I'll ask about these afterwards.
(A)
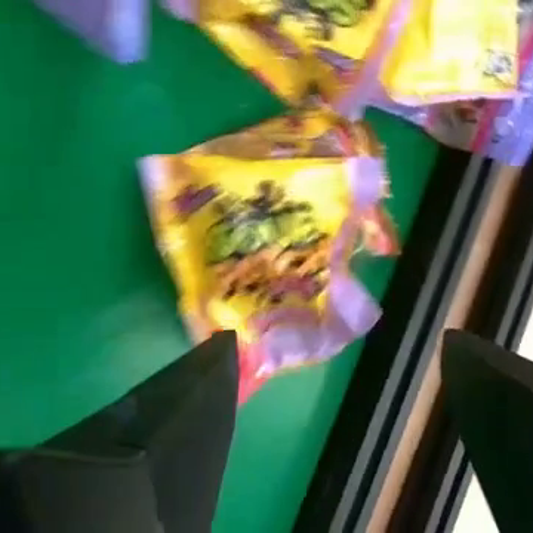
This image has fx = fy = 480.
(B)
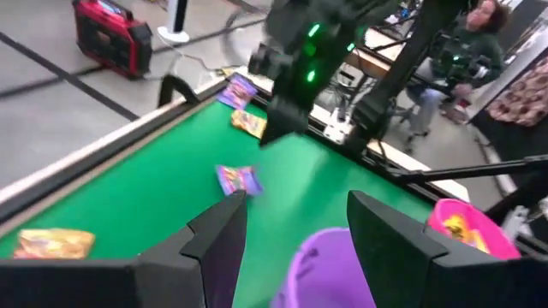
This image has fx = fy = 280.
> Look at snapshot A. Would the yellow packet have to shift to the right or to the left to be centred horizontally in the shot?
left
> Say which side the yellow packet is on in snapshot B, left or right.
left
